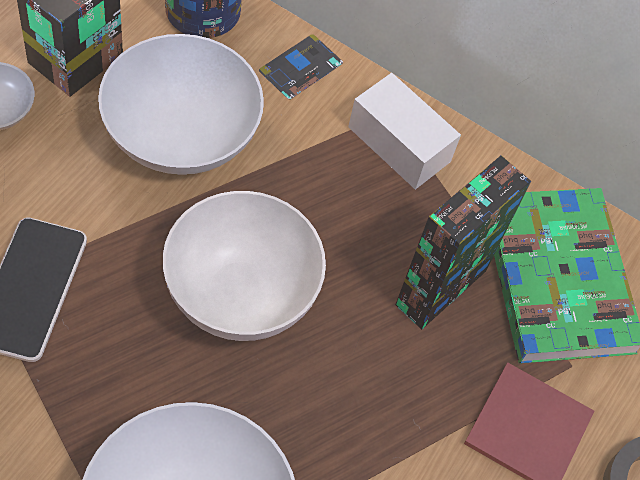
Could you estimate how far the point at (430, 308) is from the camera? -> 1.15 m
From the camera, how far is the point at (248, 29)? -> 1.36 m
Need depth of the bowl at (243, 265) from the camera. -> 1.20 m
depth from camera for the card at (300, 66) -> 1.34 m
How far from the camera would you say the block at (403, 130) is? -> 1.24 m
